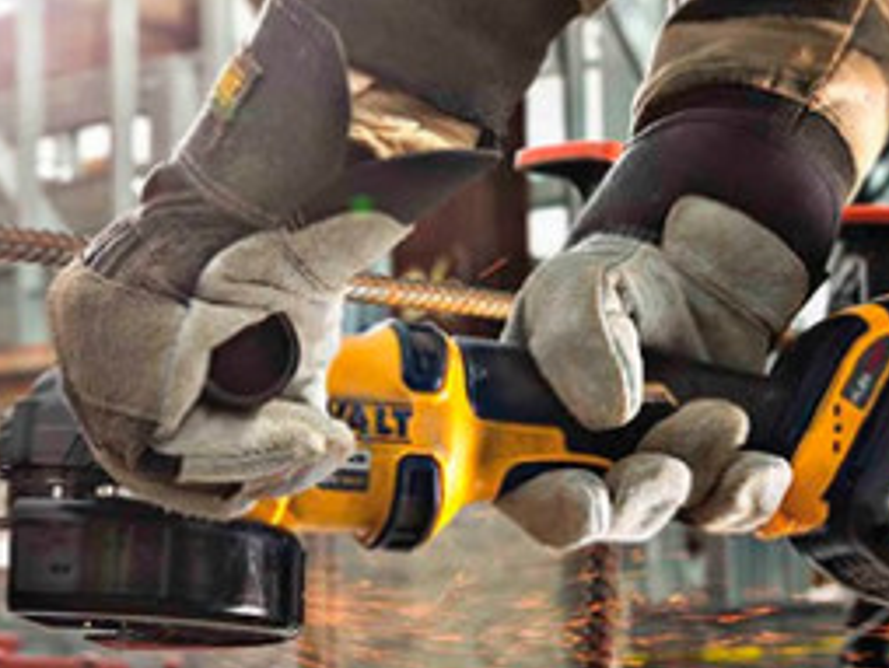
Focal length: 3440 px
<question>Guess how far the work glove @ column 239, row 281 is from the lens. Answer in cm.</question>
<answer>approximately 118cm</answer>
